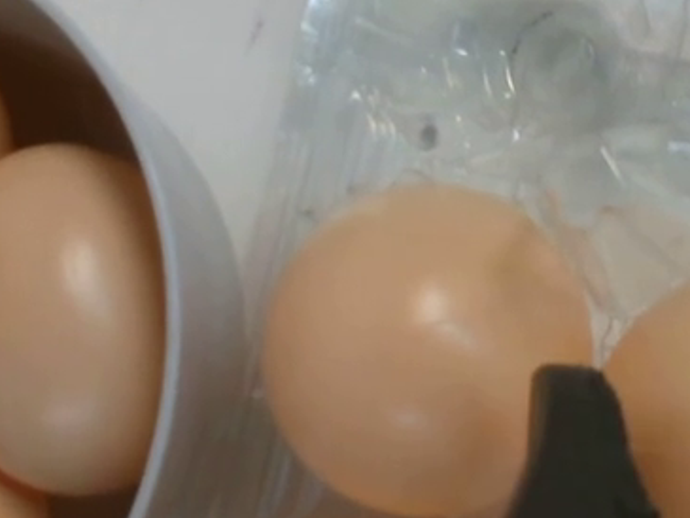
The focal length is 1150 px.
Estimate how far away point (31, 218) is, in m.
0.16
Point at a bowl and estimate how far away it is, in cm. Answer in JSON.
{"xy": [63, 95], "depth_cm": 18.7}
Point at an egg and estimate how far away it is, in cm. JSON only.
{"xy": [46, 343], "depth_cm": 15.4}
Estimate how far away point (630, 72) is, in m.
0.18
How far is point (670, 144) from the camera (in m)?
0.17
